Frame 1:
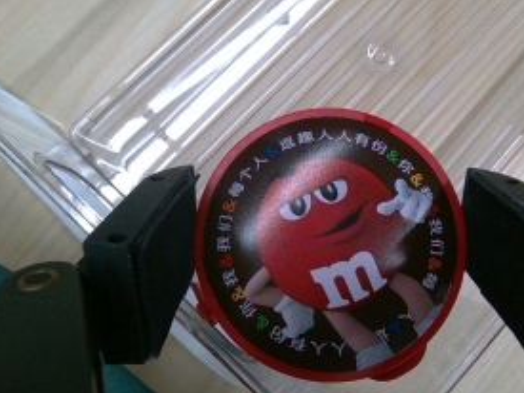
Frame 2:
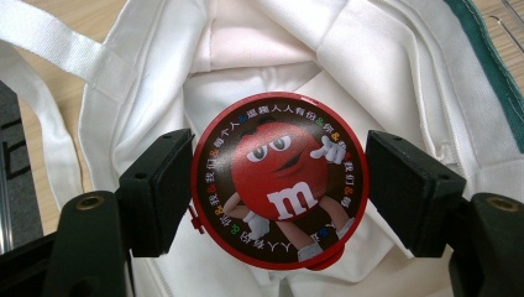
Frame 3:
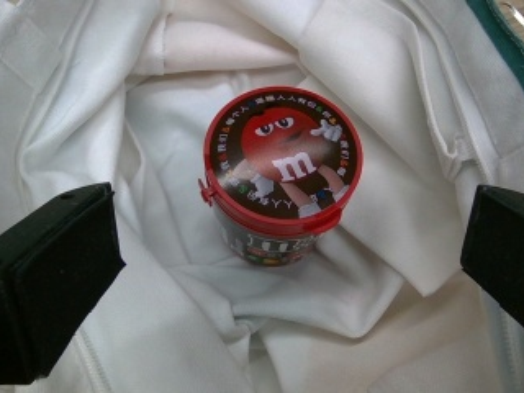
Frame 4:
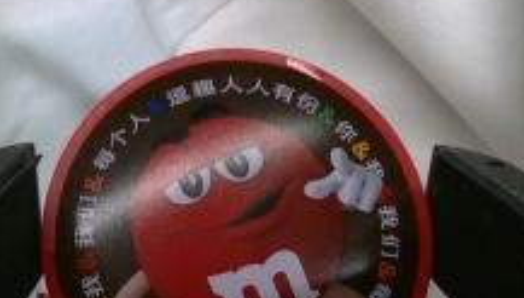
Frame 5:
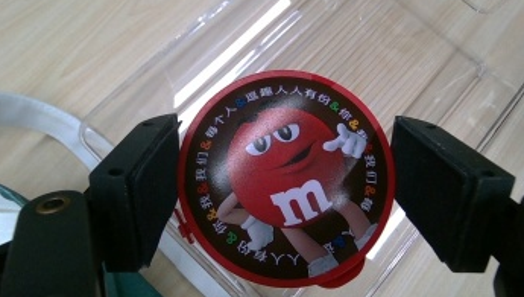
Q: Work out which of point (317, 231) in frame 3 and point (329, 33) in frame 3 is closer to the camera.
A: point (317, 231) in frame 3
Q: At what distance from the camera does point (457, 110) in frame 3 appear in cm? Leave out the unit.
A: 16.2
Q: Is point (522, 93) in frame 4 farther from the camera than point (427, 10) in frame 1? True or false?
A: false
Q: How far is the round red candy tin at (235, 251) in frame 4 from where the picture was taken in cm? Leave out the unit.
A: 8.2
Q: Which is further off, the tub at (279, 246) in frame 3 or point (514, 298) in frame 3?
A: tub at (279, 246) in frame 3
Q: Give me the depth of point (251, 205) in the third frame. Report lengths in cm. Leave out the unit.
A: 13.3
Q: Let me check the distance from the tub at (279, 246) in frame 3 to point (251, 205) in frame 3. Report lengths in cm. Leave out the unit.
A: 2.8
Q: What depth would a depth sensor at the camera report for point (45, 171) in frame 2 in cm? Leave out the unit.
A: 23.8
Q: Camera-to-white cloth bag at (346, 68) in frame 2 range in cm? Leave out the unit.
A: 19.9
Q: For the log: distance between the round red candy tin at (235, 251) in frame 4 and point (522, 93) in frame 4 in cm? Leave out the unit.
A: 9.8
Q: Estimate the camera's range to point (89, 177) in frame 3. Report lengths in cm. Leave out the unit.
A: 18.3
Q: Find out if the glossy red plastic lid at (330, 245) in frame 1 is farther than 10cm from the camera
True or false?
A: false
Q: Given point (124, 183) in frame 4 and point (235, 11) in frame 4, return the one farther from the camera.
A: point (235, 11) in frame 4
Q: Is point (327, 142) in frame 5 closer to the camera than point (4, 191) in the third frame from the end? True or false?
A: true
